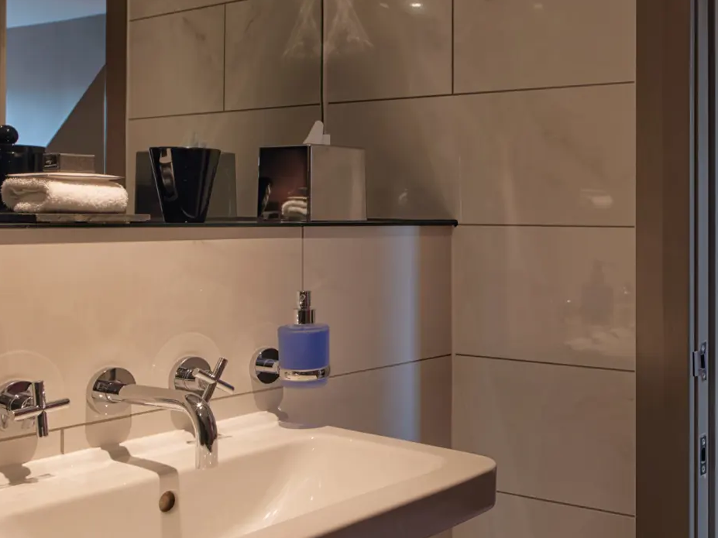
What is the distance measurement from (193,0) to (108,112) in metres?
0.37

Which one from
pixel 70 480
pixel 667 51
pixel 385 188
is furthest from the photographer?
pixel 385 188

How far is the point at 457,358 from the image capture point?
1.98 metres

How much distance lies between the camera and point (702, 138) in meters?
1.72

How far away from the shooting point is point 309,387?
1.50m

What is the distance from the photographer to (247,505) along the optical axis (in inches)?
54.0

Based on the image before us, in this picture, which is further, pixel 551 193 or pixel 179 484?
pixel 551 193

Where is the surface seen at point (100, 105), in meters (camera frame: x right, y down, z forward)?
(-0.44, -0.28, 1.59)

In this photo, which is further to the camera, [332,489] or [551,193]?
[551,193]

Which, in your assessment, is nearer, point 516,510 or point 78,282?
point 78,282

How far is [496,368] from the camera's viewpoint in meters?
1.92

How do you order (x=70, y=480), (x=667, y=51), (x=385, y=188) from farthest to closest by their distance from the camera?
(x=385, y=188) > (x=667, y=51) > (x=70, y=480)

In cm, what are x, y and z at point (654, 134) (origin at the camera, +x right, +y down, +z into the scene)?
(55, -25, 169)

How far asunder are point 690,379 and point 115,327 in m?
1.03

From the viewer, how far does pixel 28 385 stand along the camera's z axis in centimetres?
120

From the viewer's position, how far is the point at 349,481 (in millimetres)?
1394

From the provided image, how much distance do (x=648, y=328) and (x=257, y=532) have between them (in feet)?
3.25

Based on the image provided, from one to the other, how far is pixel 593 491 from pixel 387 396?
1.45 feet

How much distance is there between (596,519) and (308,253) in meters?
0.77

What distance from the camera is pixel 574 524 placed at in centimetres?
180

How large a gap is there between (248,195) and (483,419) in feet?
2.24

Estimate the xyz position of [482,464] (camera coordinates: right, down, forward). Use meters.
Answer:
(0.17, 0.27, 1.27)

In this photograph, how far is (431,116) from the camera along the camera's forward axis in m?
1.99
